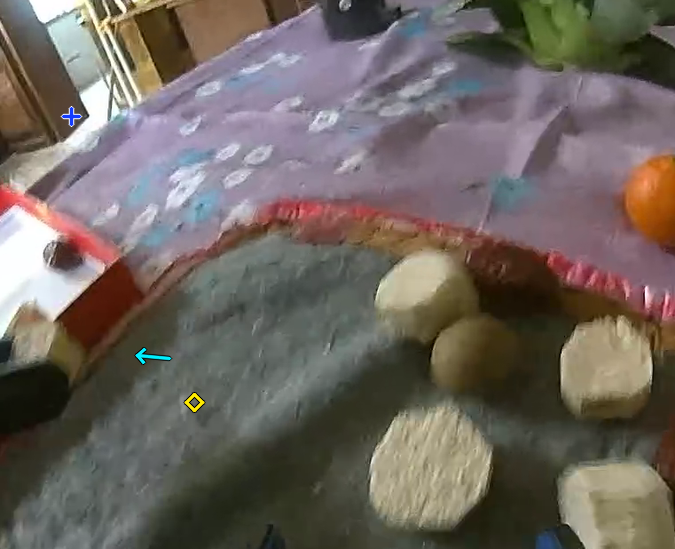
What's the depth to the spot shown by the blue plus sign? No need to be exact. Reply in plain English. The depth is 3.39 m.
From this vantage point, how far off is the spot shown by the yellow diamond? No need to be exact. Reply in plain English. It's roughly 0.17 m from the lens.
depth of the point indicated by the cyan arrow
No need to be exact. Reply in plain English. Roughly 0.20 m.
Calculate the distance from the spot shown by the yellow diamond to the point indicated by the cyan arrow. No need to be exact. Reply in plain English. Approximately 0.04 m.
